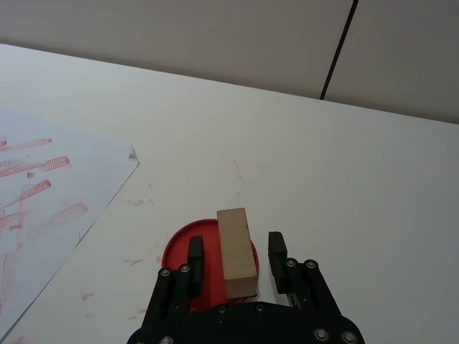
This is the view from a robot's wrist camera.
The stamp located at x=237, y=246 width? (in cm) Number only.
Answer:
1.9
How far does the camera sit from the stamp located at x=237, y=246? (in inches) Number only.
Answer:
6.3
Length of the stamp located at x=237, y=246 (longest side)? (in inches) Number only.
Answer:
2.0
